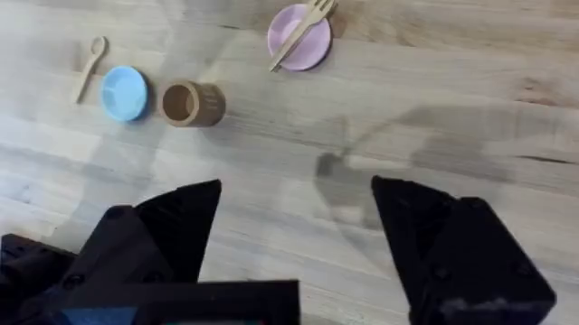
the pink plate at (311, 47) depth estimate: 16.0 inches
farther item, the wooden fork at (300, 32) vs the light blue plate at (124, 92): the light blue plate
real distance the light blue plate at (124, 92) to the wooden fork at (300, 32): 10.7 inches
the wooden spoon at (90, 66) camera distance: 19.3 inches
